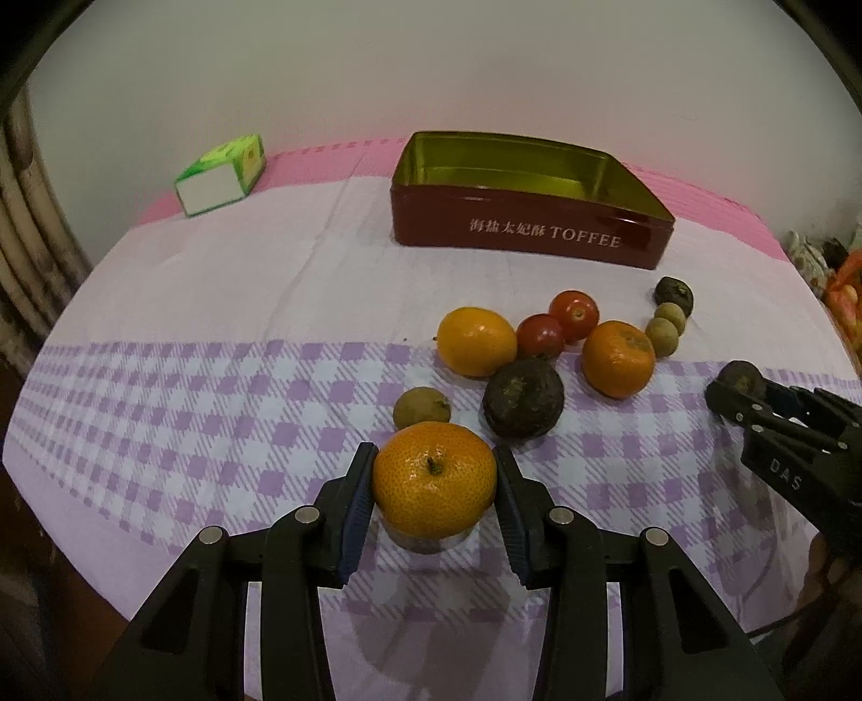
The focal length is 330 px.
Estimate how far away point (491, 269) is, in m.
0.22
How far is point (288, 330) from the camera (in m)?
0.19
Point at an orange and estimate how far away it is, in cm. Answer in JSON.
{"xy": [435, 473], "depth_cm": 9.1}
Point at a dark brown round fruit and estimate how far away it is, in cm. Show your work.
Location: (522, 403)
Edge pixels: (523, 358), (523, 438)
Apparent size = 438 - 358 = 80 px
Actual size ~ 3.6 cm
Depth = focal length * actual size / apparent size = 330 * 3.6 / 80 = 14.8 cm
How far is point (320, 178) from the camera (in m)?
0.34
